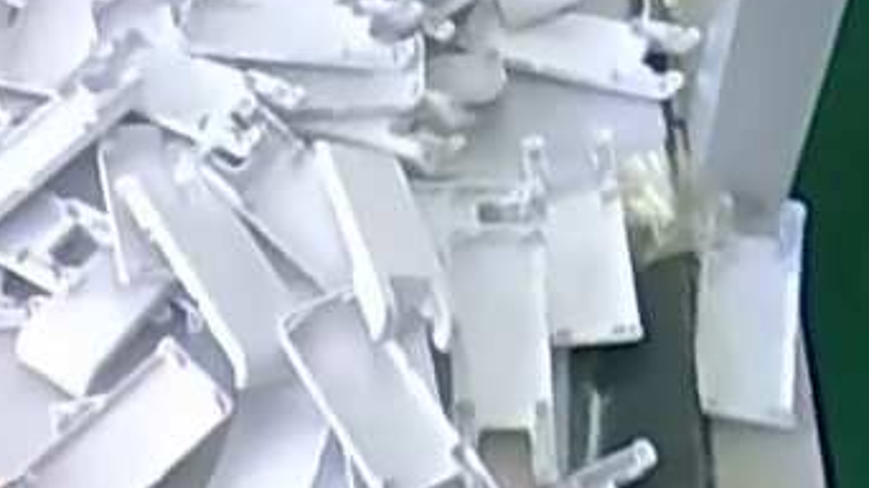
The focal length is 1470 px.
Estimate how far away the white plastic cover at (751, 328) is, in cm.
60.2
